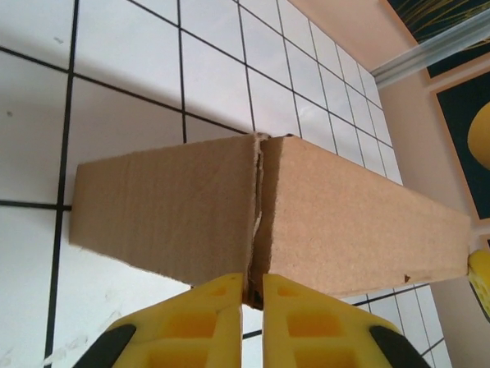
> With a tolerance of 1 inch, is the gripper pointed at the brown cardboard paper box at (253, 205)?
yep
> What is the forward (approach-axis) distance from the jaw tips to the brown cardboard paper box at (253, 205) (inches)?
It's 1.1 inches.
